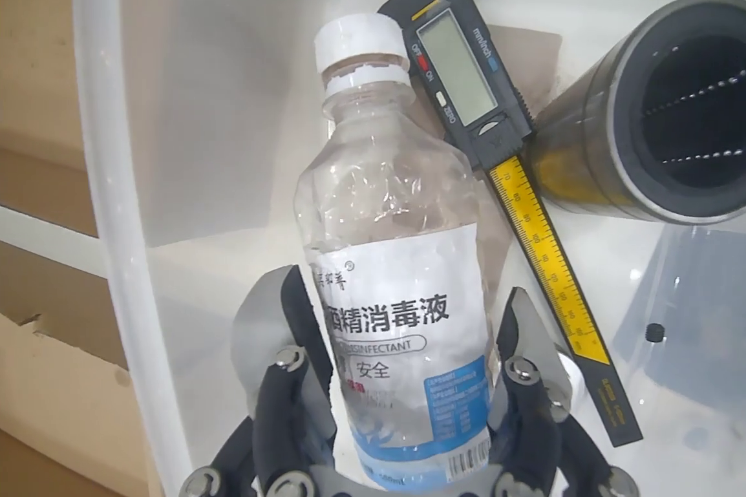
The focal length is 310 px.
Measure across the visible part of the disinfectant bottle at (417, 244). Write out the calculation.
Physical size ≈ 5.6 cm
Endpoints: (311, 271), (480, 229)
Size in pixels = √((480 - 311)² + (271 - 229)²) = 174 px
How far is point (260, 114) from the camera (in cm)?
14.7
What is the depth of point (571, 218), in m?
0.14
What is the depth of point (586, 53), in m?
0.12
